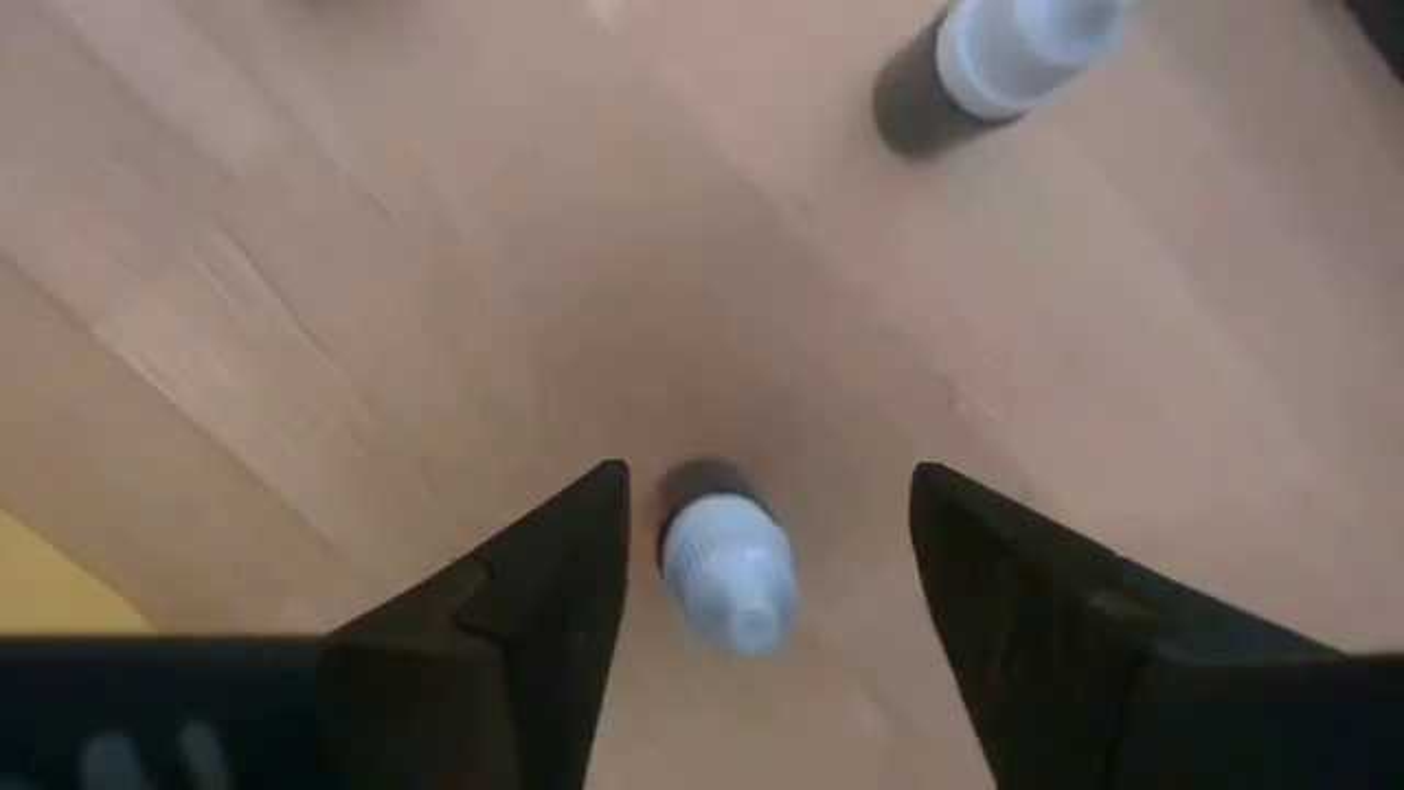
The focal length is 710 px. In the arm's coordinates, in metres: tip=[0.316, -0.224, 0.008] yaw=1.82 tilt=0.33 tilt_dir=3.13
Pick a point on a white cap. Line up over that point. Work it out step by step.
White cap: pixel (729, 562)
Going straight down, the gripper lands at: (768, 515)
Gap right in the image: about -0.009 m
Gap up in the image: about -0.002 m
Image right, in the arm's axes = (cos(yaw), sin(yaw)) = (cos(1.82), sin(1.82)) = (-0.247, 0.969)
Image up, in the arm's axes = (-sin(yaw), cos(yaw)) = (-0.969, -0.247)
Move = gap right * image right + gap up * image up = -0.009 * (-0.247, 0.969) + (-0.002) * (-0.969, -0.247) = (0.004, -0.008) m
New position = tip + move = (0.316, -0.224) + (0.004, -0.008) = (0.320, -0.232) m
Length of the move = sqrt(0.004^2 + (-0.008)^2) = 0.009 m
Lined up before the move (within 0.02 m)? 0.009 < 0.02, so yes
